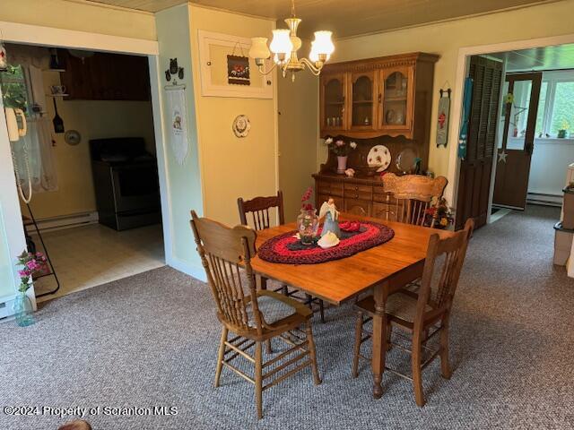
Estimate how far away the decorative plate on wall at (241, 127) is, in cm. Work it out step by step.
Endpoints: (241, 114), (241, 138)
Real size ≈ 21.6 cm
Size in the image = 138 - 114 = 24 px
Focal length ≈ 410 px
Depth = focal length · real size / size in the image = 410 · 21.6 / 24 = 369.0 cm
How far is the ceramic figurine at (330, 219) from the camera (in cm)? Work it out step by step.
Endpoints: (330, 197), (332, 233)
Real size ≈ 21.2 cm
Size in the image = √((332 - 330)² + (233 - 197)²) = 36 px
Depth = focal length · real size / size in the image = 410 · 21.2 / 36 = 241.4 cm
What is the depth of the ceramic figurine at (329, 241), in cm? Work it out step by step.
Endpoints: (317, 241), (340, 241)
Real size ≈ 12.7 cm
Size in the image = 340 - 317 = 23 px
Depth = focal length · real size / size in the image = 410 · 12.7 / 23 = 226.4 cm
